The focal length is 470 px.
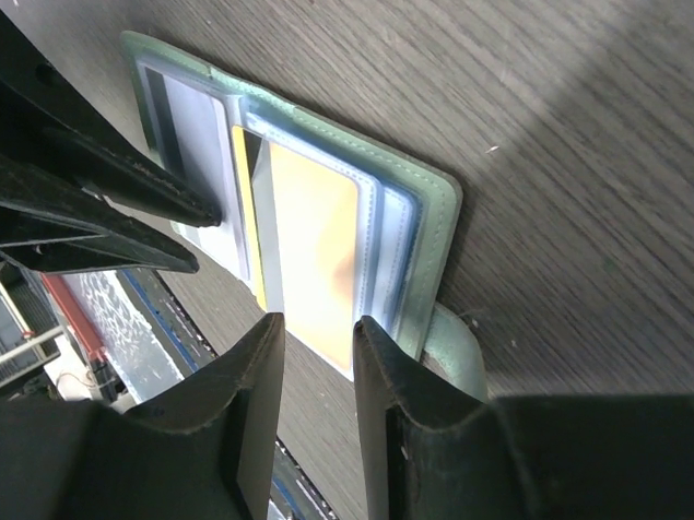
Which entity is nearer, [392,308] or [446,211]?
[446,211]

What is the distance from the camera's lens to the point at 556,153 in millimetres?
96

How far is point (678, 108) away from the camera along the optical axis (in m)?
0.078

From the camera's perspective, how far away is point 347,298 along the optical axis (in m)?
0.156

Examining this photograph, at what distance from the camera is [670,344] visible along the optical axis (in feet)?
0.319

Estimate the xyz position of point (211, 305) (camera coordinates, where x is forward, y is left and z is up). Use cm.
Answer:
(29.0, 8.5, -2.8)

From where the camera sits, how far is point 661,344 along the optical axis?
3.87 inches

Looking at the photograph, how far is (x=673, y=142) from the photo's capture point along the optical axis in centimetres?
8.1

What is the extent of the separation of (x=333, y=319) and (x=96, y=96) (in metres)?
0.206

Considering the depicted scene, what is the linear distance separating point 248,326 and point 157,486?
0.219m

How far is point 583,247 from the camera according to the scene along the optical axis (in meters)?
0.101

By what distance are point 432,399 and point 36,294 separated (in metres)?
4.343

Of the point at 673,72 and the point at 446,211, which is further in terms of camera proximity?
the point at 446,211

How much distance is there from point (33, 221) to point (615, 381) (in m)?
0.204

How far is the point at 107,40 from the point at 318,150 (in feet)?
0.518

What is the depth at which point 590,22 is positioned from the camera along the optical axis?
3.21 inches

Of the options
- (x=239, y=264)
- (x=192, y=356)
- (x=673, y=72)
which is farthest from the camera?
(x=192, y=356)

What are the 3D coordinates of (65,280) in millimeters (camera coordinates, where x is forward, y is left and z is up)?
(742, 458, -33)

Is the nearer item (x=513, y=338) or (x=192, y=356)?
(x=513, y=338)

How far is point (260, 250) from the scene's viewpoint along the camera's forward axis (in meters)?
0.182

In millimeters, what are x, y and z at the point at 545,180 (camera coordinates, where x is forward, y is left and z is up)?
(100, -41, 16)

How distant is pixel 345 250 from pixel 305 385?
0.120 metres

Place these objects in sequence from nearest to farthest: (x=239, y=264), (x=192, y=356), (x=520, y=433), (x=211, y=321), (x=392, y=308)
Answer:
1. (x=520, y=433)
2. (x=392, y=308)
3. (x=239, y=264)
4. (x=211, y=321)
5. (x=192, y=356)
